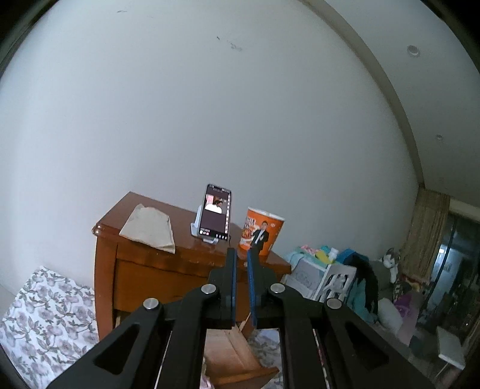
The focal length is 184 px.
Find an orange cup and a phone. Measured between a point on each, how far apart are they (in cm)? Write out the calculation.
Orange cup: pixel (261, 236), depth: about 46.7 cm
Phone: pixel (216, 214), depth: about 45.6 cm
Difference in the image plane: about 12.7 cm
Depth difference = 46.7 - 45.6 = 1.1 cm
Straight-line distance = sqrt(difference in the image plane^2 + depth difference^2) = sqrt(12.7^2 + 1.1^2) = 12.7 cm
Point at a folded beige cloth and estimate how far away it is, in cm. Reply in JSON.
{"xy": [150, 229], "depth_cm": 33.7}
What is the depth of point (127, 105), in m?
0.547
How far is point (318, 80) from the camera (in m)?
0.865
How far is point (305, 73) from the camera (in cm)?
82.5
